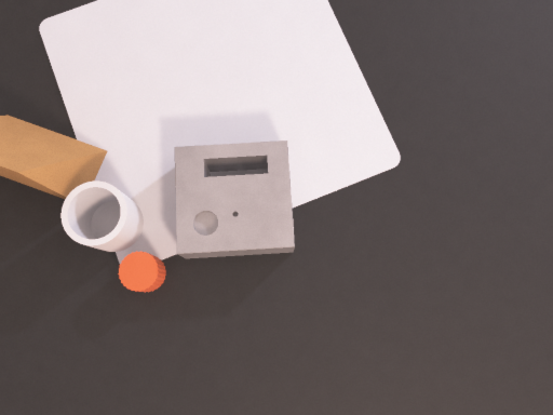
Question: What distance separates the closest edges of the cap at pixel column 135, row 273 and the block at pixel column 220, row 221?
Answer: 0.02 metres.

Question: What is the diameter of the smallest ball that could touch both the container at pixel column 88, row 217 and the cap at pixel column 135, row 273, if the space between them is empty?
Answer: 0.01 metres.

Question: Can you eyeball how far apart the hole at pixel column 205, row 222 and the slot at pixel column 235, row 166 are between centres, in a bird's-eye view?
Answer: 0.05 metres.

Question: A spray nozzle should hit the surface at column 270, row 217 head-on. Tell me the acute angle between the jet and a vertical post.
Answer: 0°.

